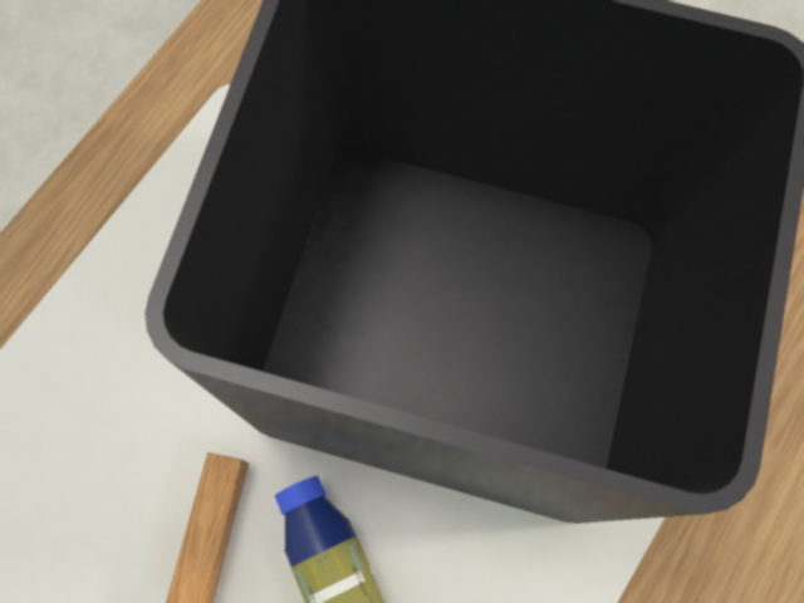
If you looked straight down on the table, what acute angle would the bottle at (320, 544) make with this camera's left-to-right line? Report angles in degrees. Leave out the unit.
65

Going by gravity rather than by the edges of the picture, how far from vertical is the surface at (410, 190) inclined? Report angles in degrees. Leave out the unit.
90

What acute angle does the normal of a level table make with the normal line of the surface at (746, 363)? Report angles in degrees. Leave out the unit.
90

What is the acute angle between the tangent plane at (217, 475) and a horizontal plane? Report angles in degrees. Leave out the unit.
0

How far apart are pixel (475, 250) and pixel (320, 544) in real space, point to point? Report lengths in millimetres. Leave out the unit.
225

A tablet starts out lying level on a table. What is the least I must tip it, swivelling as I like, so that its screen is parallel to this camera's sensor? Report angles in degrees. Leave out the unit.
16

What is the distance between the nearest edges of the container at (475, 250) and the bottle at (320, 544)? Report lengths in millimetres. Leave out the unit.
16

